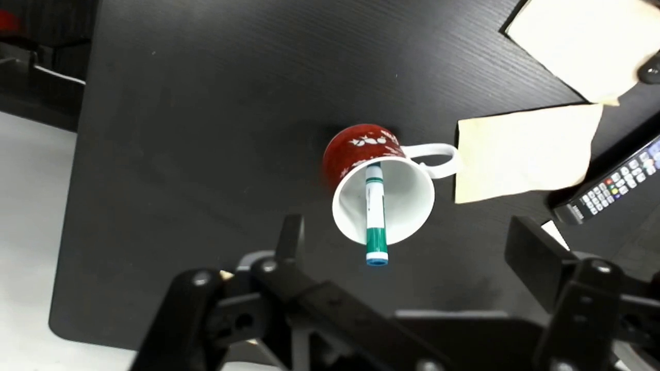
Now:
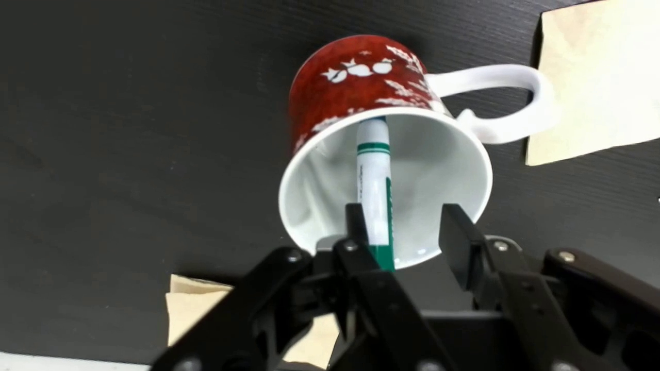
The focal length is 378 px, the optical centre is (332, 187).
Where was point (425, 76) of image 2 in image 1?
[400, 147]
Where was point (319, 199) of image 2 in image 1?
[344, 211]
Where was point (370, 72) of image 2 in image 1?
[376, 142]
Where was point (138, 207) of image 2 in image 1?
[214, 218]
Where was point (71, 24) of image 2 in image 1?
[215, 106]
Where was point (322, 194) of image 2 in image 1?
[344, 206]
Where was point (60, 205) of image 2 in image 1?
[164, 213]
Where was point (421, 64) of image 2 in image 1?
[398, 141]
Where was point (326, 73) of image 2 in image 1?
[351, 141]
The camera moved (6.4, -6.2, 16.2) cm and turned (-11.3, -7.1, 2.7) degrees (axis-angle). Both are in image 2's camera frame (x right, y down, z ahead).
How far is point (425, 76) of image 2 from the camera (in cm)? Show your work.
In image 1: (400, 147)
Lens distortion: small
Without the rotation = (400, 147) rotated by (11.3, 7.1, -2.7) degrees = (450, 62)
Parallax in x = 450 - 425 = 25 px
Pixels from centre = 450 - 332 = 118 px
Depth = (focal length * move right - pixels from centre * move ahead) / parallax = (378 * 6.4 - 118 * 16.2) / 25 = (2419.2 - 1911.6) / 25 = 507.6 / 25 = 20.3 cm
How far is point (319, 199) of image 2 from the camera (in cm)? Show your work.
In image 1: (344, 211)
Lens distortion: small
Without the rotation = (344, 211) rotated by (11.3, 7.1, -2.7) degrees = (391, 134)
Parallax in x = 391 - 319 = 72 px
Pixels from centre = 391 - 332 = 59 px
Depth = (focal length * move right - pixels from centre * move ahead) / parallax = (378 * 6.4 - 59 * 16.2) / 72 = (2419.2 - 955.8) / 72 = 1463.4 / 72 = 20.3 cm
